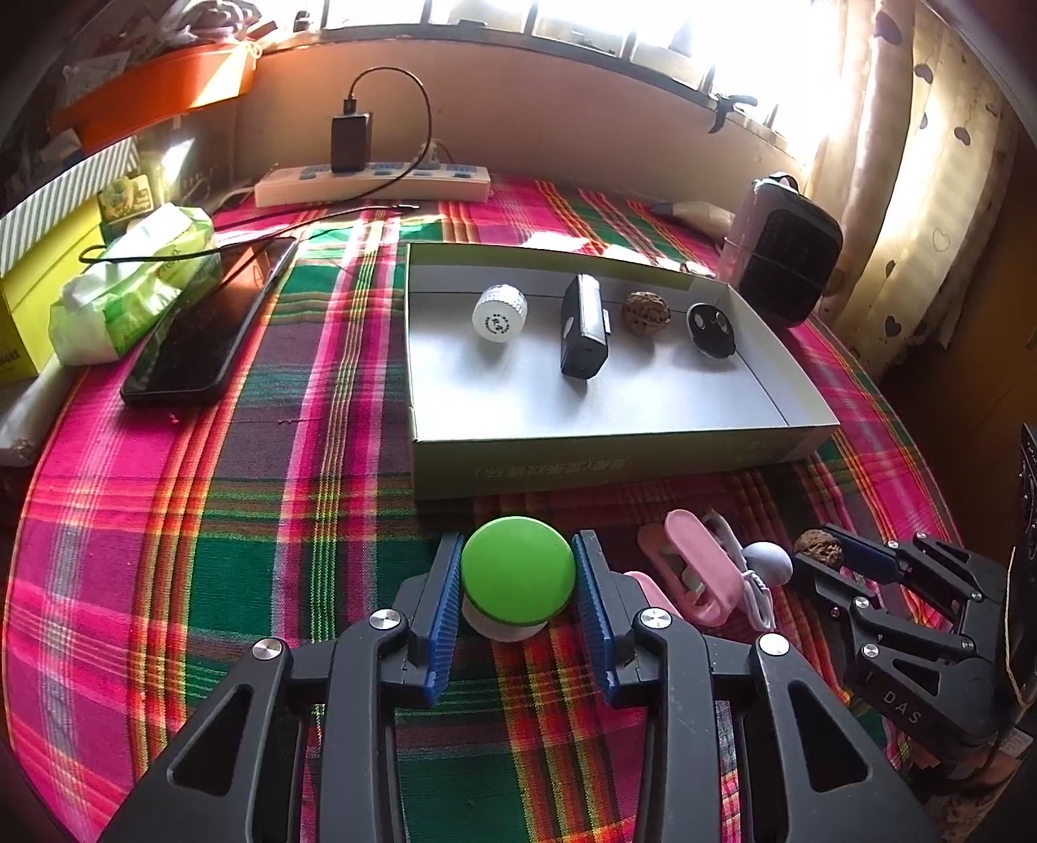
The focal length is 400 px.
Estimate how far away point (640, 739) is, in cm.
10.4
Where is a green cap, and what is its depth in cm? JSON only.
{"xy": [518, 569], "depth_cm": 10.7}
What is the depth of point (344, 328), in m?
0.201
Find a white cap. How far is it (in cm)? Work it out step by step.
Position in the image: (498, 314)
Edge pixels: (489, 341), (511, 286)
Apparent size = √((511 − 489)² + (341 − 286)²) = 59 px
Real size ≈ 3.1 cm
Distance = focal length × real size / apparent size = 400 × 3.1 / 59 = 21.0 cm
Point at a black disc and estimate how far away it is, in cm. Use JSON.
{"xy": [710, 328], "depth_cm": 24.6}
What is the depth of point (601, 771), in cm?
9.6
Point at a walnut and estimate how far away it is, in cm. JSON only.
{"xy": [817, 548], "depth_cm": 14.5}
